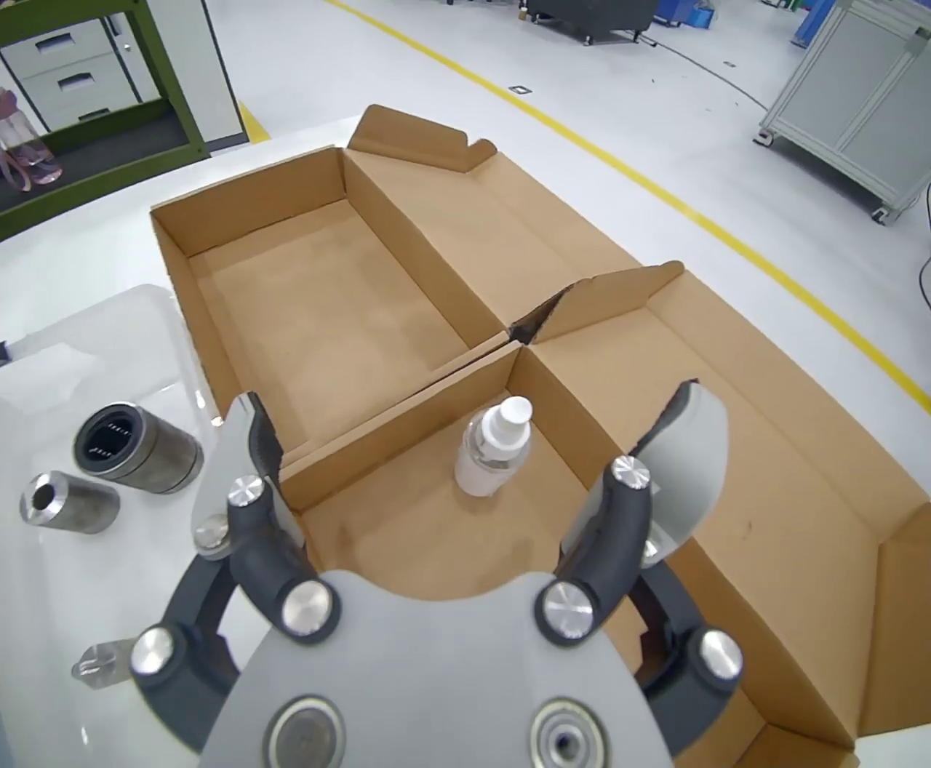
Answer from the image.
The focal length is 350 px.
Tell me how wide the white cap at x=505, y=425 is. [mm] Approximately 26 mm.
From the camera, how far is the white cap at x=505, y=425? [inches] About 6.7 in.
